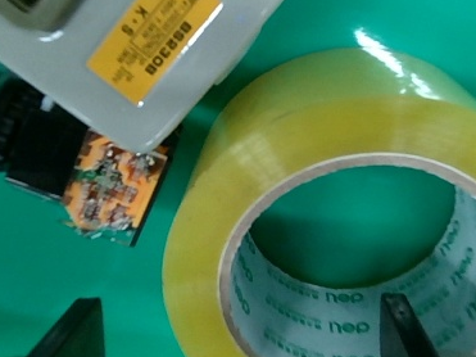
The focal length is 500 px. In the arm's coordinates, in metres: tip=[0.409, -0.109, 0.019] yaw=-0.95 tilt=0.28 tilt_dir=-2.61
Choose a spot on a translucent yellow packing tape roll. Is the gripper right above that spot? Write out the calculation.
Translucent yellow packing tape roll: at (286, 346)
Going straight down, the gripper lands at: (243, 308)
Error right in the image ≈ 0.014 m
Error up in the image ≈ -0.008 m
Image right, in the arm's axes = (cos(yaw), sin(yaw)) = (cos(-0.95), sin(-0.95)) = (0.582, -0.813)
Image up, in the arm's axes = (-sin(yaw), cos(yaw)) = (0.813, 0.582)
Move = error right × image right + error up × image up = 0.014 × (0.582, -0.813) + (-0.008) × (0.813, 0.582) = (0.002, -0.016) m
New position = tip + move = (0.409, -0.109) + (0.002, -0.016) = (0.411, -0.125) m
Distance to move = √(0.002² + (-0.016)²) = 0.016 m
Lined up (within 0.02 m)? 0.016 < 0.02, so yes
